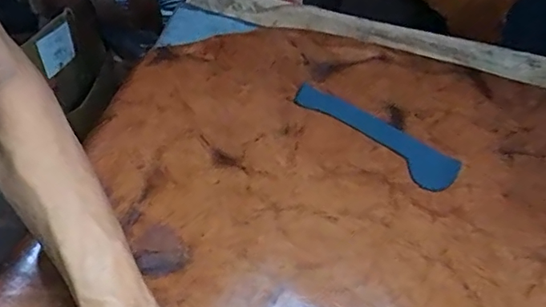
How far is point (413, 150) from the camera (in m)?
0.563
